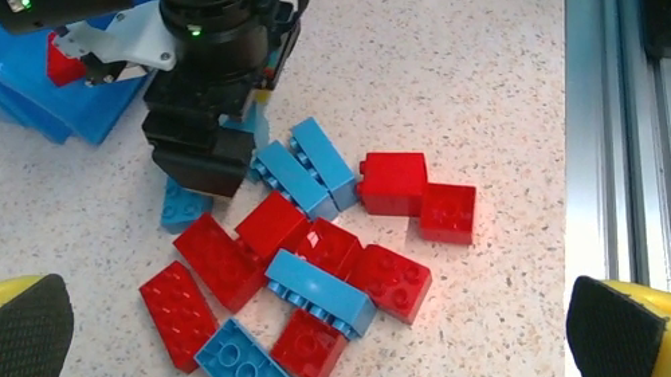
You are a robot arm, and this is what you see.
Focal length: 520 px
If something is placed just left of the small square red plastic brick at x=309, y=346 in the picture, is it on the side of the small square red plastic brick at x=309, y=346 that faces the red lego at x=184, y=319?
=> yes
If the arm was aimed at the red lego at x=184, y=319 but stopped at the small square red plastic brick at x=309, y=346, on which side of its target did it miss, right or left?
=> right
